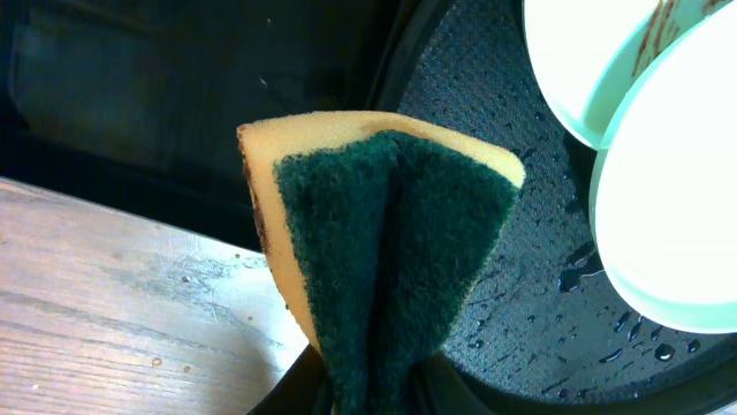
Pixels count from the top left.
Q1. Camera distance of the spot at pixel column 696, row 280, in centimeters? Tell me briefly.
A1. About 23.2 centimetres.

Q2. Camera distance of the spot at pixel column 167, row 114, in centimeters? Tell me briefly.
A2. About 19.1 centimetres.

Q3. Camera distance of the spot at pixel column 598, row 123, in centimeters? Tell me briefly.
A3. About 19.8 centimetres.

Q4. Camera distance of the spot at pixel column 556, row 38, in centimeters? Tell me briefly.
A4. About 18.4 centimetres.

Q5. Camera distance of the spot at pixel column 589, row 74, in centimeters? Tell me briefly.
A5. About 18.9 centimetres.

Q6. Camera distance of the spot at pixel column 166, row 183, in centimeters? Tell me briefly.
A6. About 20.1 centimetres.

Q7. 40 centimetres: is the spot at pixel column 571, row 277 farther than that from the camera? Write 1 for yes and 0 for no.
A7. 0

